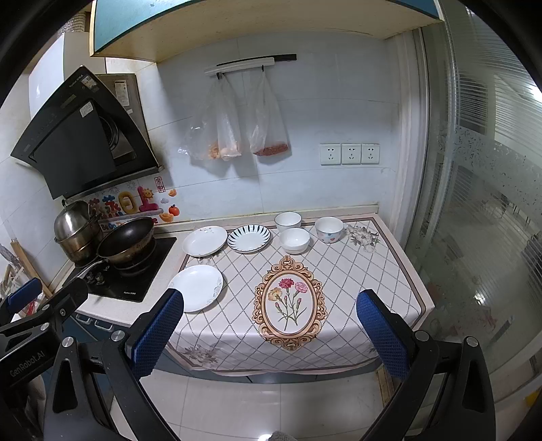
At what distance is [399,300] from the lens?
20.69 inches

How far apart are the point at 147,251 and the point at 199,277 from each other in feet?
0.915

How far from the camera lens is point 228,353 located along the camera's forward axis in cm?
57.4

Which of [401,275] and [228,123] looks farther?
[228,123]

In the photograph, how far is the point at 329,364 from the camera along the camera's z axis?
2.012ft

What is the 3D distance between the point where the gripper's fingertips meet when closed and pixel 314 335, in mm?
463

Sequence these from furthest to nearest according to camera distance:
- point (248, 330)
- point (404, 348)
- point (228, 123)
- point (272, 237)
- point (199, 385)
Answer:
point (199, 385), point (272, 237), point (228, 123), point (248, 330), point (404, 348)

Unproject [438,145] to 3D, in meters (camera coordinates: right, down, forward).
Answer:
(0.593, -0.299, 0.511)

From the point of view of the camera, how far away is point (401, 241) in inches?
33.14

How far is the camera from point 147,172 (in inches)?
29.26

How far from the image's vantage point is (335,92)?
639 mm

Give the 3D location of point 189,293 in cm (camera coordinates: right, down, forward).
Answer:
(-27.8, 21.8, 66.2)

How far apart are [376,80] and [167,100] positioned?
33.11 inches

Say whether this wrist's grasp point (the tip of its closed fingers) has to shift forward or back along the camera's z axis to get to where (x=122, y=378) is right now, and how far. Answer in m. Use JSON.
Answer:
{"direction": "back", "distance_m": 0.086}

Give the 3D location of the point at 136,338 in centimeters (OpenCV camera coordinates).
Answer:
(-5.7, 4.6, 6.7)

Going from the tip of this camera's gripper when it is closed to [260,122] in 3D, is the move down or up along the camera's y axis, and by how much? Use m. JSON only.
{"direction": "up", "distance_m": 0.424}

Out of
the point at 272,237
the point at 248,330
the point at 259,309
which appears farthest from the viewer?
the point at 272,237

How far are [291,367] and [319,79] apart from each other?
1051 mm

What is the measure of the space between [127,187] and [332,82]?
1058mm

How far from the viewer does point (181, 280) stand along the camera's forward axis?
0.701 metres

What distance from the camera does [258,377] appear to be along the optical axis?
867 millimetres

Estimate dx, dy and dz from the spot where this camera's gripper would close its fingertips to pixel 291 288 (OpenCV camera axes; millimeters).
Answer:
(66, 145, 513)

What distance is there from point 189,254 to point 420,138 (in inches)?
40.12

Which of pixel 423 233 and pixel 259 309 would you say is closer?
pixel 259 309

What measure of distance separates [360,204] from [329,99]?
0.496 m

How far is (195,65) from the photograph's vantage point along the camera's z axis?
0.576 meters

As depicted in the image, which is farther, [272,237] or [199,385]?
[199,385]
